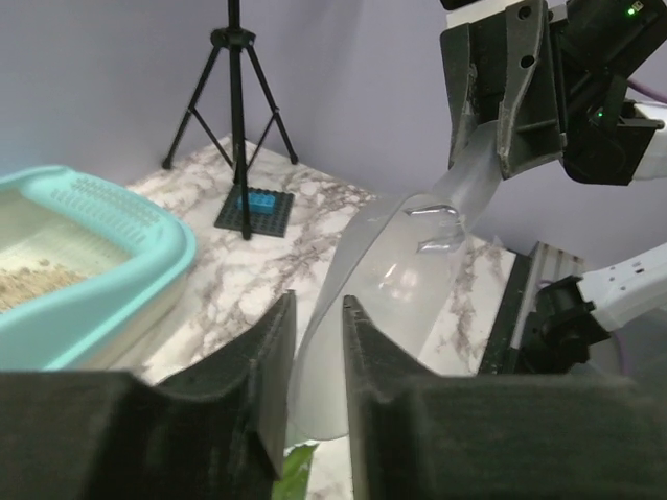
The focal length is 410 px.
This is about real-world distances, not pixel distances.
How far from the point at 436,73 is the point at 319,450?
644 mm

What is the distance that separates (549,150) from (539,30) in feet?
0.236

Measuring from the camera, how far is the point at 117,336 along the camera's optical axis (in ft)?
1.577

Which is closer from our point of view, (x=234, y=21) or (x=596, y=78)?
(x=596, y=78)

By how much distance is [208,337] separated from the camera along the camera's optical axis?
1.857ft

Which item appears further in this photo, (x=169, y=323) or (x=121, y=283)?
(x=169, y=323)

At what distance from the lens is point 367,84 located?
2.651 feet

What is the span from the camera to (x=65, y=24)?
579 millimetres

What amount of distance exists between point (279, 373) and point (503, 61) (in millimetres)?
262

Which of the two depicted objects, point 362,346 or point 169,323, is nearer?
point 362,346

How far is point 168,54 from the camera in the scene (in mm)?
757

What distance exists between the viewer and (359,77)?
80.9 cm

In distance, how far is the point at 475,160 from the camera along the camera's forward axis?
0.222 meters

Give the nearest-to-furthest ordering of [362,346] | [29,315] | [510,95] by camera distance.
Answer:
[362,346] → [510,95] → [29,315]

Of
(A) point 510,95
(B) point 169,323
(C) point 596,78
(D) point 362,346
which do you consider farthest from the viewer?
(B) point 169,323

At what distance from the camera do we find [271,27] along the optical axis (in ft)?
2.760

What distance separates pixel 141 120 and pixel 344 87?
397 mm

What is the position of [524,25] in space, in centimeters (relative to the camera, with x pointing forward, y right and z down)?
(25.0, 11.8, -13.9)

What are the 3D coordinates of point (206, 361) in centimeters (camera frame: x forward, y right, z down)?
(8.8, -2.7, 2.4)

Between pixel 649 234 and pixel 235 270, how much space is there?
0.725m

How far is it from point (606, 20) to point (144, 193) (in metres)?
0.745

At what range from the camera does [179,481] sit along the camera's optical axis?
0.052m

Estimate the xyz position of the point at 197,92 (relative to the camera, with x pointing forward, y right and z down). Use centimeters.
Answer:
(71.4, -23.8, -27.5)
